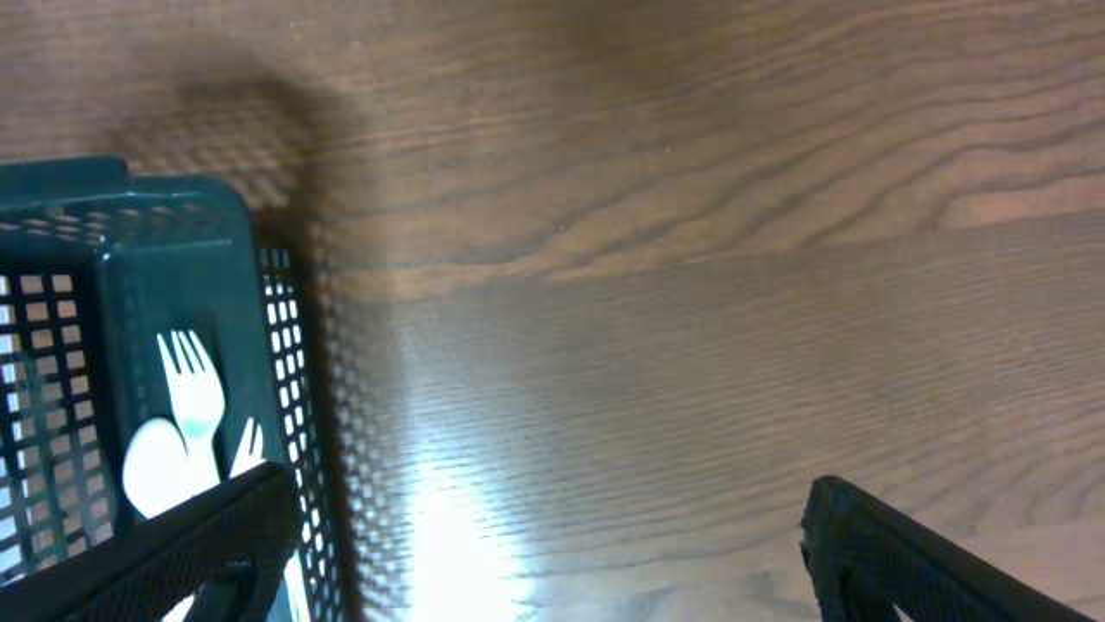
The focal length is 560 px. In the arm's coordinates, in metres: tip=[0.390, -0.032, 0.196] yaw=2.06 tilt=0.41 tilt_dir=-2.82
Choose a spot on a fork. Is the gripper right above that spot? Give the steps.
Fork: pixel (197, 398)
Going straight down, the gripper lands at: (521, 363)
Gap right in the image: about -0.164 m
Gap up in the image: about -0.017 m
Image right, in the arm's axes = (cos(yaw), sin(yaw)) = (cos(2.06), sin(2.06)) = (-0.470, 0.883)
Image up, in the arm's axes = (-sin(yaw), cos(yaw)) = (-0.883, -0.470)
Move = gap right * image right + gap up * image up = -0.164 * (-0.470, 0.883) + (-0.017) * (-0.883, -0.470) = (0.092, -0.137) m
Target = tip + move = (0.390, -0.032) + (0.092, -0.137) = (0.482, -0.169) m
Length of the move = sqrt(0.092^2 + (-0.137)^2) = 0.165 m
Lined up (within 0.02 m)? 0.165 >= 0.02, so no
